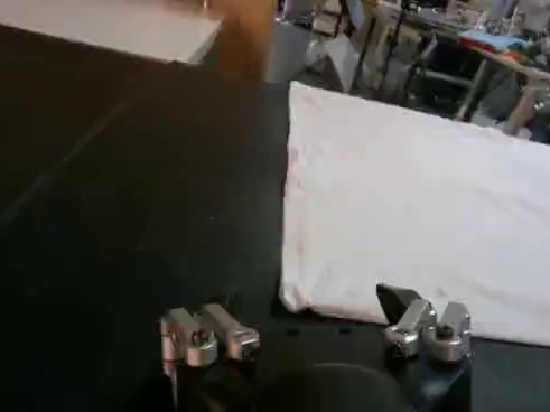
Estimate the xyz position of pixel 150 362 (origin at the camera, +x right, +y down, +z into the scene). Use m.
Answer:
(-0.067, 0.085, 0.203)

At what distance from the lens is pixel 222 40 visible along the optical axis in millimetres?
1138

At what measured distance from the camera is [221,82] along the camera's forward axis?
58.4 cm

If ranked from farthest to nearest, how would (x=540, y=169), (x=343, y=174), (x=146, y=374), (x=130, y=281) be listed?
(x=540, y=169)
(x=343, y=174)
(x=130, y=281)
(x=146, y=374)

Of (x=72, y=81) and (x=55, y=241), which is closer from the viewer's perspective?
(x=55, y=241)

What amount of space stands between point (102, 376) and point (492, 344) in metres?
0.244

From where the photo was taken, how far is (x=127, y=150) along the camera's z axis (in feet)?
1.222

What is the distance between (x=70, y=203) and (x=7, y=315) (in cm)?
10.5

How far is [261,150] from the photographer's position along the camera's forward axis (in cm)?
42.7

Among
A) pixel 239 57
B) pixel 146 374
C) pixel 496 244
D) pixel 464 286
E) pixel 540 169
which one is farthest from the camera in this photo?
pixel 239 57

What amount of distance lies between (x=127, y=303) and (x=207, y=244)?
75mm

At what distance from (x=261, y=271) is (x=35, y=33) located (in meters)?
0.585

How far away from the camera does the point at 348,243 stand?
31.2 cm

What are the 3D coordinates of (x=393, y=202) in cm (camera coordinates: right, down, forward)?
(12.5, -0.4, 38.2)

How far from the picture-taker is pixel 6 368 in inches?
7.40

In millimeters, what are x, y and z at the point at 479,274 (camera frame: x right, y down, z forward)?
(175, 59, 305)

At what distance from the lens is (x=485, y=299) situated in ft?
0.921

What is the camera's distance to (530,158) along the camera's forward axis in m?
0.563

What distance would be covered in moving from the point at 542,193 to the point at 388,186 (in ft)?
0.765

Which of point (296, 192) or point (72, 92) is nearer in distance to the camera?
point (296, 192)

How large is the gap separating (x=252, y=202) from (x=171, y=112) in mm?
194

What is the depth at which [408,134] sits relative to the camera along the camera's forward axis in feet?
1.805

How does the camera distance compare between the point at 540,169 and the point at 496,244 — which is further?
the point at 540,169
